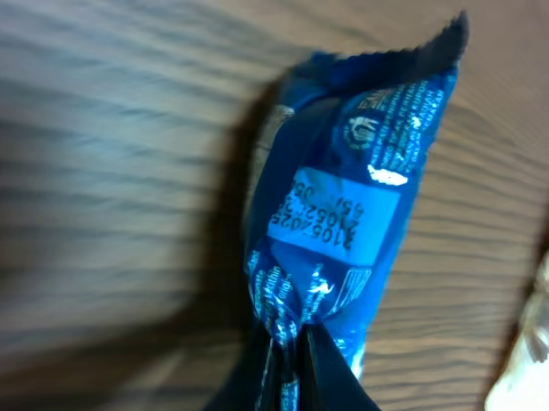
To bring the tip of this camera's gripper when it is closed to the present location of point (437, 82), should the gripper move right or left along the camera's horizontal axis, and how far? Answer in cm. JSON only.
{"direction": "right", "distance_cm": 3.4}

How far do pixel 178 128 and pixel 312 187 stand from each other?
43 mm

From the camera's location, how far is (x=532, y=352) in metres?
0.228

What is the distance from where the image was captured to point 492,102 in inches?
7.99

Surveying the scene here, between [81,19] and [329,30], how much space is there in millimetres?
80

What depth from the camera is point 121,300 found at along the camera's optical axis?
0.097m

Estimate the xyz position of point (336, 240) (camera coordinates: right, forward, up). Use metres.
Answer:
(0.014, 0.082, -0.008)

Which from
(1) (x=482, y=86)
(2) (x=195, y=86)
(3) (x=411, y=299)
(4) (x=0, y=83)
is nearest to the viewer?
(4) (x=0, y=83)

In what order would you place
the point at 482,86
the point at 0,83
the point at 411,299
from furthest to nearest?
the point at 482,86
the point at 411,299
the point at 0,83

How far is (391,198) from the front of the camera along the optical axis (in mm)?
84

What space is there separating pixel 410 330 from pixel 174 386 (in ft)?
0.372

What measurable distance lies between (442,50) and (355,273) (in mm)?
58

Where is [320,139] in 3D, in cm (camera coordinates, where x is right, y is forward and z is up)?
(1.1, 8.5, 1.5)

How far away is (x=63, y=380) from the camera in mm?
90

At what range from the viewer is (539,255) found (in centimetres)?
26.0

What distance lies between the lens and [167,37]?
98 millimetres

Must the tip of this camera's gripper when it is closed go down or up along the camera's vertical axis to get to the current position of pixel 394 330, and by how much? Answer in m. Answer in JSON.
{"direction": "down", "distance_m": 0.022}

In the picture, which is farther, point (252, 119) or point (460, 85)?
point (460, 85)

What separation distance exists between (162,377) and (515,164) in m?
0.232

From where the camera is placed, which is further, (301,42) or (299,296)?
(301,42)

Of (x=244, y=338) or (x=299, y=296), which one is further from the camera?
(x=244, y=338)

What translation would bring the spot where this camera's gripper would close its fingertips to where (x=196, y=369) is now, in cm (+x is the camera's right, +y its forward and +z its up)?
(-2.7, 1.5, -1.4)

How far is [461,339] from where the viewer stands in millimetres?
201

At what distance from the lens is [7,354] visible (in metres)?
0.083

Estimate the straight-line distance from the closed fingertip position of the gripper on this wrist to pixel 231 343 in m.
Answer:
0.029

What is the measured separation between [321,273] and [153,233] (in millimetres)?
47

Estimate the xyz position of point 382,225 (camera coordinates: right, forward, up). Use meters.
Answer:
(0.025, 0.084, -0.005)
